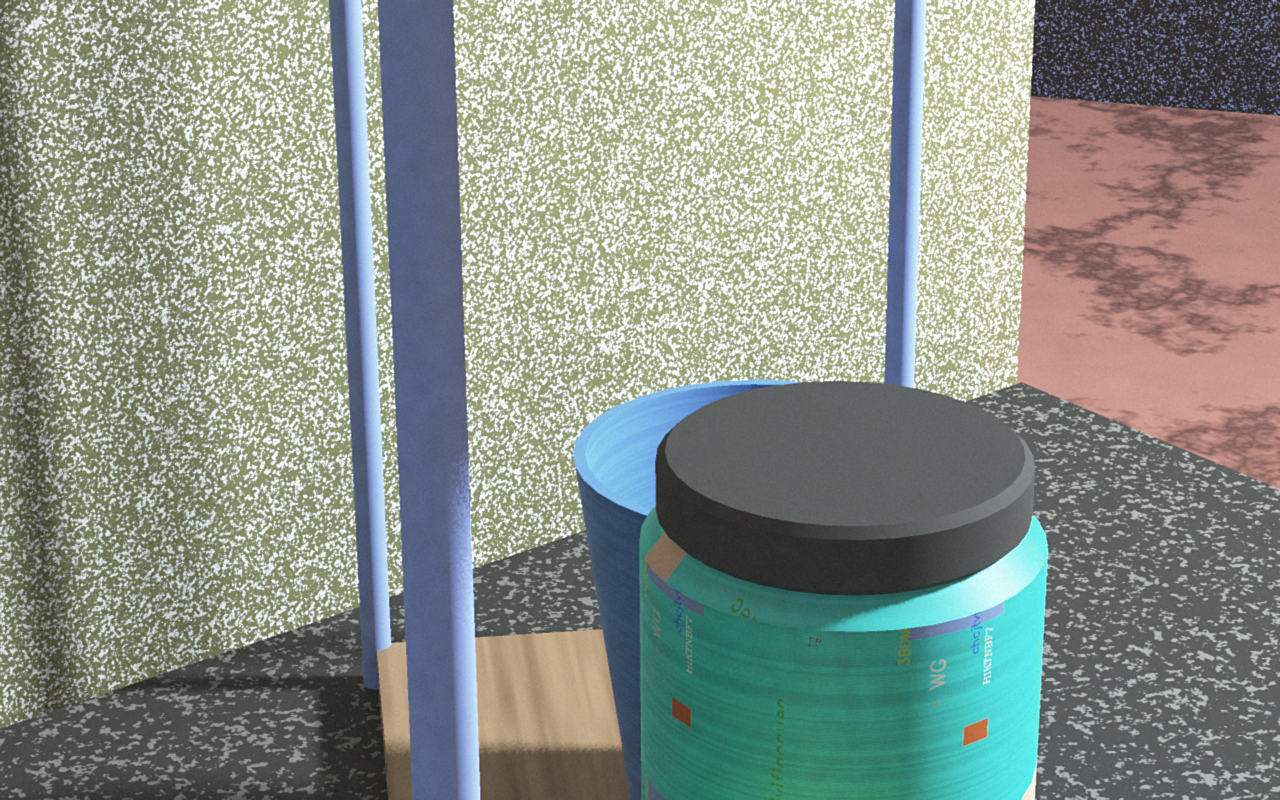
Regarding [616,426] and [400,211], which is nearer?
[400,211]

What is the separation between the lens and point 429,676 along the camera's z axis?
347 millimetres

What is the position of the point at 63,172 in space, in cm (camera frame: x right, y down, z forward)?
(-15.7, -6.2, 78.1)

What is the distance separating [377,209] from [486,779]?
188mm

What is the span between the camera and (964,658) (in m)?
0.56

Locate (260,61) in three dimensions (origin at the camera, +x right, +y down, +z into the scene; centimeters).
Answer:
(-10.7, -9.6, 81.0)

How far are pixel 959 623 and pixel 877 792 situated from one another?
0.04 m

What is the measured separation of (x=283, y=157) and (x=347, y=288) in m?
0.06

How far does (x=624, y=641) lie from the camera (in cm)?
69.4

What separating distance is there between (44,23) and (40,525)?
144 millimetres

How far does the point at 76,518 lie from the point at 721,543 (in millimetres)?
311

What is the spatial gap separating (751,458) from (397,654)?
26.2 centimetres

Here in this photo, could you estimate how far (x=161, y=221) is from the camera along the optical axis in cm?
80.6

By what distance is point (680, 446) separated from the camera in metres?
0.59

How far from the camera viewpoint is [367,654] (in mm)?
822

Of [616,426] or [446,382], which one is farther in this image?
[616,426]

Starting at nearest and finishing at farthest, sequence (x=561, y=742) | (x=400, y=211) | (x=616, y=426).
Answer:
(x=400, y=211), (x=616, y=426), (x=561, y=742)

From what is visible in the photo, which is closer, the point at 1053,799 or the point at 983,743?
the point at 983,743

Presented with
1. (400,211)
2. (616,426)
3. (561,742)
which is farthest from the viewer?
(561,742)

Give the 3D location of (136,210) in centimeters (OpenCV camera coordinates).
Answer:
(-14.0, -5.3, 79.9)

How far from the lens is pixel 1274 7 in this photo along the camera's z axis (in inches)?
134.20

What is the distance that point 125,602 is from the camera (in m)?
0.84

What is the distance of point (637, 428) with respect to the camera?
728mm
